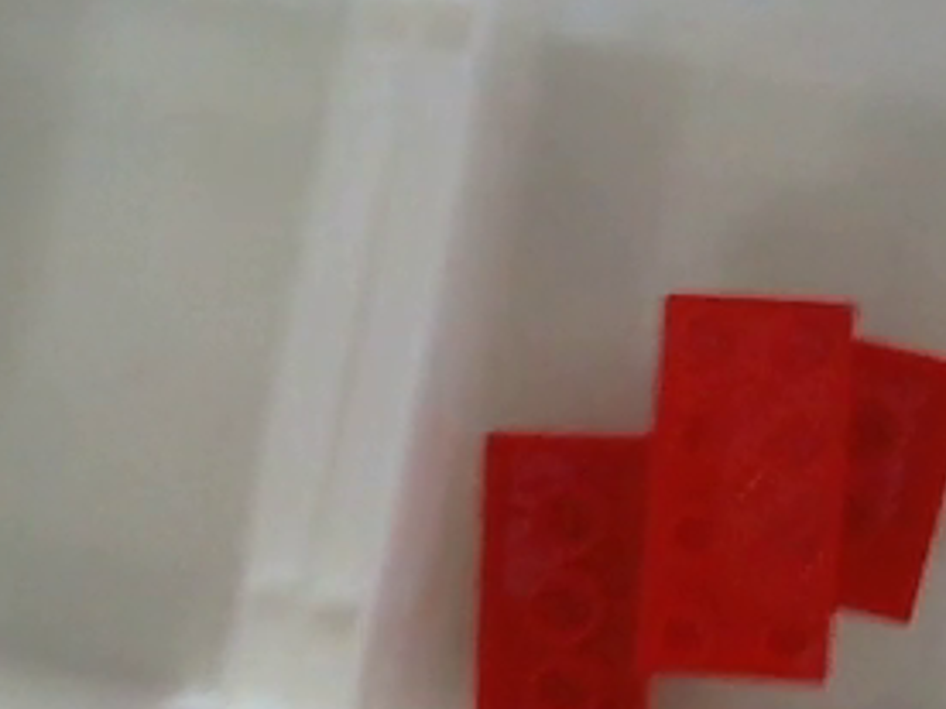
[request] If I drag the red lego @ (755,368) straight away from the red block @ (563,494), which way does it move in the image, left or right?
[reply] right
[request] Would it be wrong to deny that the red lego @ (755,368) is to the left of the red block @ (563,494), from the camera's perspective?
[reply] no
